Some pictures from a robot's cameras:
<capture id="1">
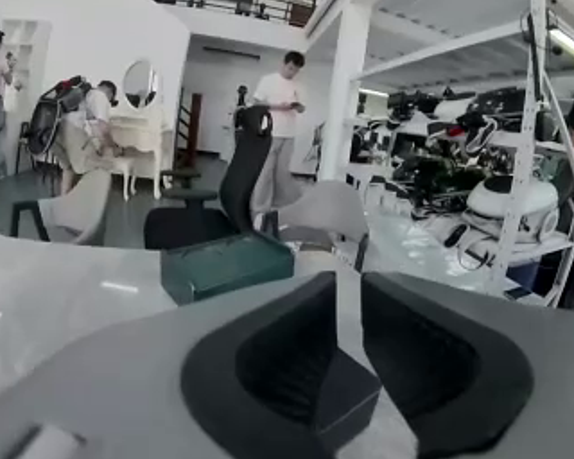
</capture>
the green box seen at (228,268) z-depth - 56 cm
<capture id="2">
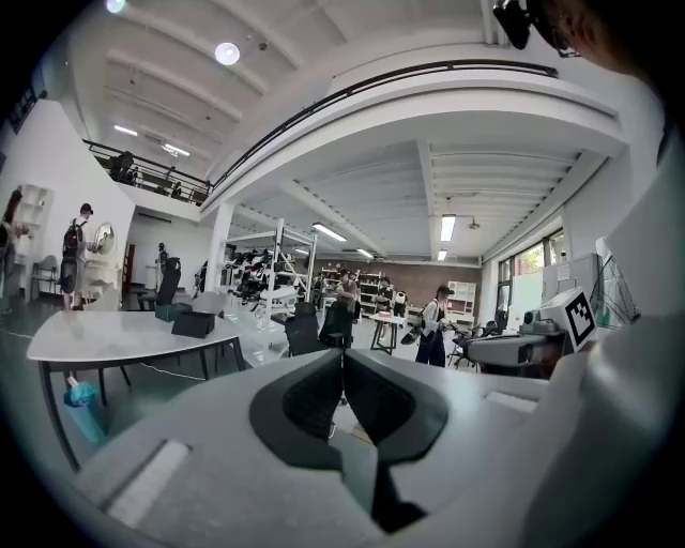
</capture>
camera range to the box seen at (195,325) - 71 cm
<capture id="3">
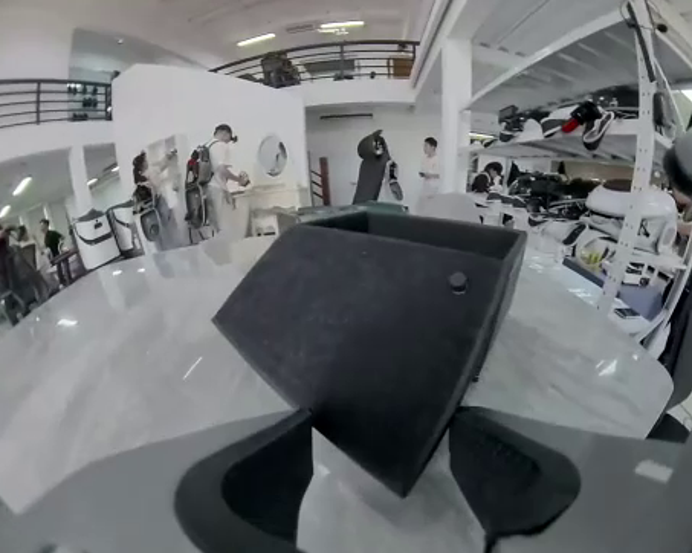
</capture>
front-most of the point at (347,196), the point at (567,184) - the point at (567,184)
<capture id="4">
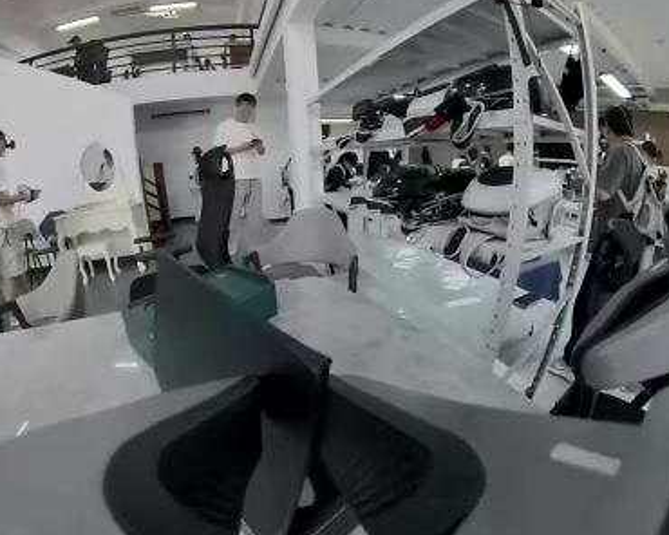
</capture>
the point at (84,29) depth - 378 cm
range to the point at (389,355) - 42 cm
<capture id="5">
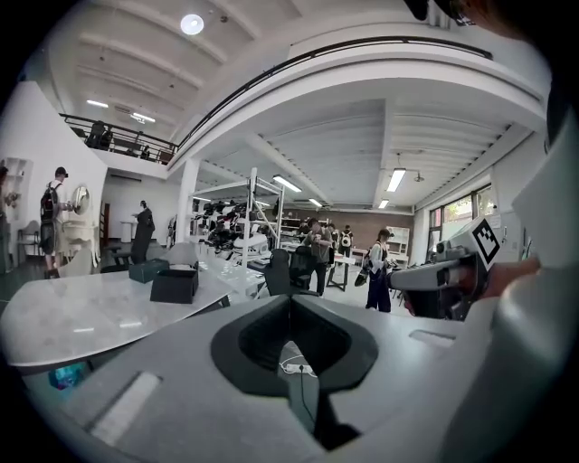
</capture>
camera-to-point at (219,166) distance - 353 cm
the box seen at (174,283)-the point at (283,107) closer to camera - the box seen at (174,283)
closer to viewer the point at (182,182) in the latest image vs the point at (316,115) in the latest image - the point at (316,115) in the latest image
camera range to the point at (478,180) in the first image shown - 119 cm
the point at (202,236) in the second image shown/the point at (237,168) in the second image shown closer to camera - the point at (237,168) in the second image shown
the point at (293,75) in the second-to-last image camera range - 219 cm
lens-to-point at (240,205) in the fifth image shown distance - 165 cm
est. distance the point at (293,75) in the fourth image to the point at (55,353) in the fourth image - 271 cm
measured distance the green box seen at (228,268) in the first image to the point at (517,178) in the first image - 90 cm
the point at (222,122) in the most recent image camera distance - 176 cm
